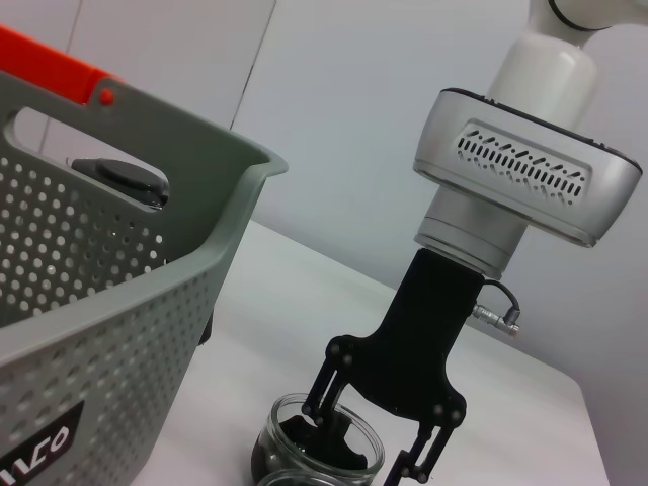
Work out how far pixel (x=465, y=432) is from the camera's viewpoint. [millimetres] about 548 millimetres
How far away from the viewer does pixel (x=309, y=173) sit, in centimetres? about 91.3 centimetres
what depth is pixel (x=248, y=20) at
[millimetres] about 840 millimetres
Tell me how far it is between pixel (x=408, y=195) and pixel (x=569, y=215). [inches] about 22.4 inches
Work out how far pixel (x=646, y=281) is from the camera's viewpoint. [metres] about 0.819 metres
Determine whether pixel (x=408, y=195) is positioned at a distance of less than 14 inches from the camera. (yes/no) no
